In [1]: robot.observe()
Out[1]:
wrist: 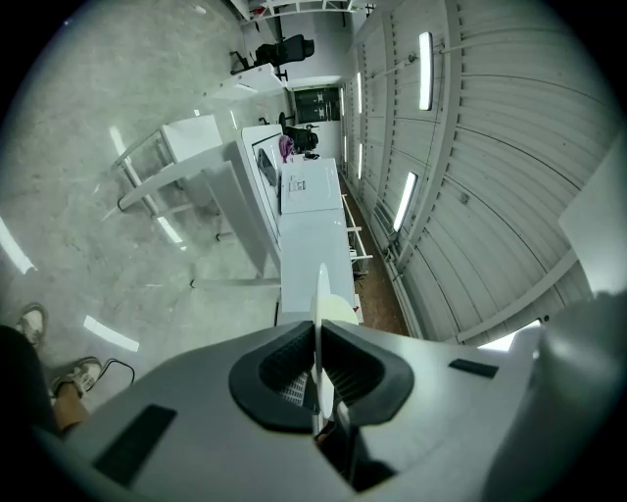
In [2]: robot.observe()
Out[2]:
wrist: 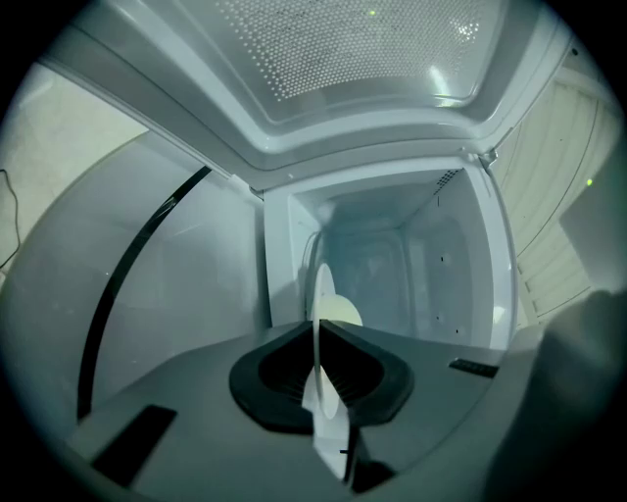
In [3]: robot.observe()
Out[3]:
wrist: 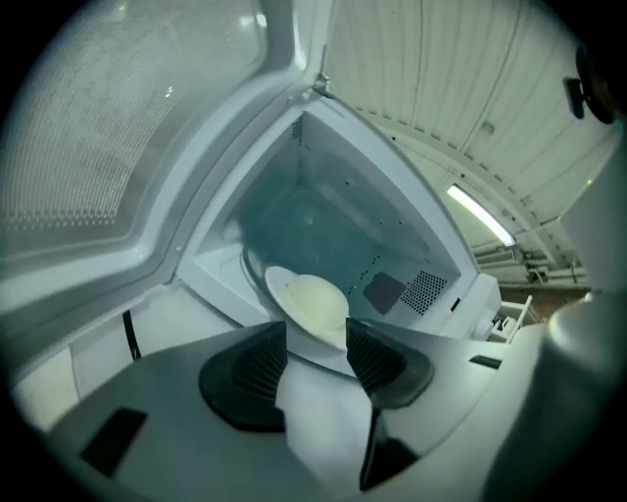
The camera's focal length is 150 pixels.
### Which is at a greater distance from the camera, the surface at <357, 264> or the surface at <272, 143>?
surface at <357, 264>

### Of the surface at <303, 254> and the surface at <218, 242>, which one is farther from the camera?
surface at <303, 254>

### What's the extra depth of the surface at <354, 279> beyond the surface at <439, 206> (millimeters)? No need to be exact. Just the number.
268

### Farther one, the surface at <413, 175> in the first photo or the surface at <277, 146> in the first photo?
surface at <413, 175> in the first photo

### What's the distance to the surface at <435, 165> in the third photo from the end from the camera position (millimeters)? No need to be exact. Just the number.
1625

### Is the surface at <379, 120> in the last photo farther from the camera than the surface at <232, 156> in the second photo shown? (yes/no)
Yes.

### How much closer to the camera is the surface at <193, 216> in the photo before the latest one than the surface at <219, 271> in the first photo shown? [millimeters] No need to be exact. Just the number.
1145

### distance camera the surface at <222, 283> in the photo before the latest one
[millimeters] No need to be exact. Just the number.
111

